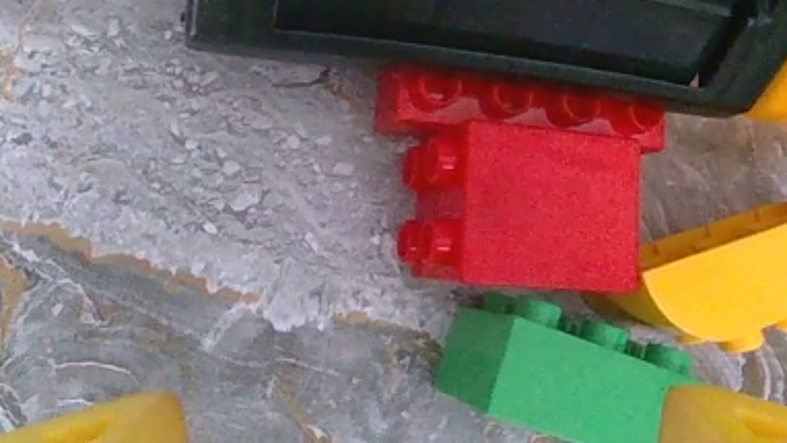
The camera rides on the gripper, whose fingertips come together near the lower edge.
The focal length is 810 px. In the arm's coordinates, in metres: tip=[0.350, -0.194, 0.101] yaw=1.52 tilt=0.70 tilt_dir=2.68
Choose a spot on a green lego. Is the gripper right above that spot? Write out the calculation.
Green lego: pixel (563, 384)
Going straight down, the gripper lands at: (292, 365)
Error right in the picture ≈ 0.046 m
Error up in the picture ≈ -0.002 m
Picture right, in the arm's axes = (cos(yaw), sin(yaw)) = (cos(1.52), sin(1.52)) = (0.051, 0.999)
Picture up, in the arm's axes = (-sin(yaw), cos(yaw)) = (-0.999, 0.051)
Move = error right × picture right + error up × picture up = 0.046 × (0.051, 0.999) + (-0.002) × (-0.999, 0.051) = (0.004, 0.046) m
New position = tip + move = (0.350, -0.194) + (0.004, 0.046) = (0.354, -0.148) m
Distance to move = √(0.004² + 0.046²) = 0.046 m
Lined up (within 0.02 m)? 0.046 ≥ 0.02, so no
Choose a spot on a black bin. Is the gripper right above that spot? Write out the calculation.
Black bin: pixel (460, 5)
Going straight down, the gripper lands at: (292, 365)
Error right in the picture ≈ 0.023 m
Error up in the picture ≈ 0.068 m
Picture right, in the arm's axes = (cos(yaw), sin(yaw)) = (cos(1.52), sin(1.52)) = (0.051, 0.999)
Picture up, in the arm's axes = (-sin(yaw), cos(yaw)) = (-0.999, 0.051)
Move = error right × picture right + error up × picture up = 0.023 × (0.051, 0.999) + 0.068 × (-0.999, 0.051) = (-0.067, 0.026) m
New position = tip + move = (0.350, -0.194) + (-0.067, 0.026) = (0.283, -0.168) m
Distance to move = √((-0.067)² + 0.026²) = 0.072 m
Lined up (within 0.02 m)? 0.072 ≥ 0.02, so no
